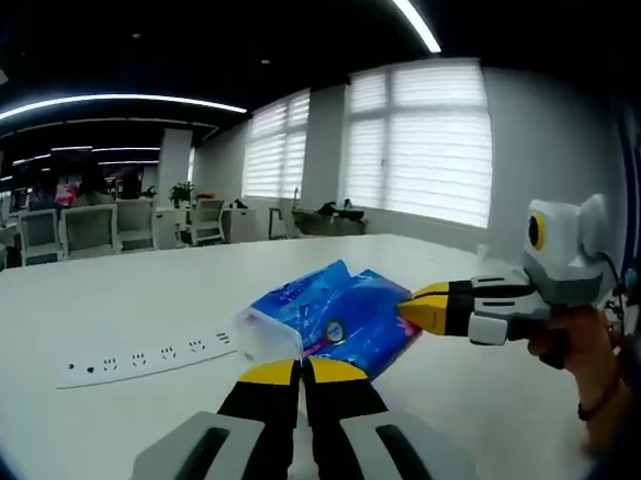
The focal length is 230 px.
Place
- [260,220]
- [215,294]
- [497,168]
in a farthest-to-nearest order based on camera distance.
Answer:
[260,220] > [497,168] > [215,294]

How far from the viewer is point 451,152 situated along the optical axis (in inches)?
71.93

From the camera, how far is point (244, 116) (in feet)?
14.955

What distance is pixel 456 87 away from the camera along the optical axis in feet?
5.539

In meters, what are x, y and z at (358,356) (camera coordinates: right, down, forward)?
(0.025, 0.075, 0.134)

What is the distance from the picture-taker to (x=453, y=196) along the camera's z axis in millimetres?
1837

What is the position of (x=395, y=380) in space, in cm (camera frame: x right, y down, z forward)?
(9.6, 17.3, 23.7)

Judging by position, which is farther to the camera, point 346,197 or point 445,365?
point 346,197

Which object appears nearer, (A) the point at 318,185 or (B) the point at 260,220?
(A) the point at 318,185

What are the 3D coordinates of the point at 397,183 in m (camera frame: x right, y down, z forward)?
(0.792, -0.579, 2.224)

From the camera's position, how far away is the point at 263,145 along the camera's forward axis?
156.93 inches

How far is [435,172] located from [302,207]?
71.27 inches

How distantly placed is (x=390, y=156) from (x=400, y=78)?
104.6 centimetres

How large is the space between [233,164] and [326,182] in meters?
2.907

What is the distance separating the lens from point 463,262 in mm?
1001

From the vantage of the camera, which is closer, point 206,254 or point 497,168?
point 206,254

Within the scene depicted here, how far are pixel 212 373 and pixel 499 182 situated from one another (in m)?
2.232

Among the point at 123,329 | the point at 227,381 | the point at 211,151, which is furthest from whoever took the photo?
the point at 211,151

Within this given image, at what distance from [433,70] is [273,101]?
3.048m

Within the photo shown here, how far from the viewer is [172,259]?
61.1cm

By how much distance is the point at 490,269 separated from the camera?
0.921 metres

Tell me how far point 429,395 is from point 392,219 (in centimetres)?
214.5

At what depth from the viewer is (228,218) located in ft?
10.235
